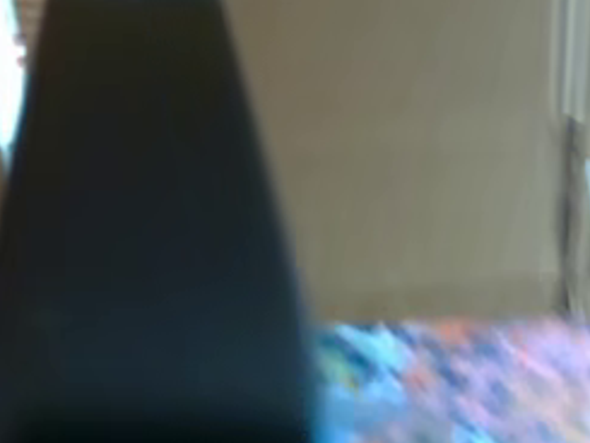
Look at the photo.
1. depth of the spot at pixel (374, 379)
about 0.950 metres
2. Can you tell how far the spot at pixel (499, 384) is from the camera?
about 0.944 metres
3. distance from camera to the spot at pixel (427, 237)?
about 0.874 metres
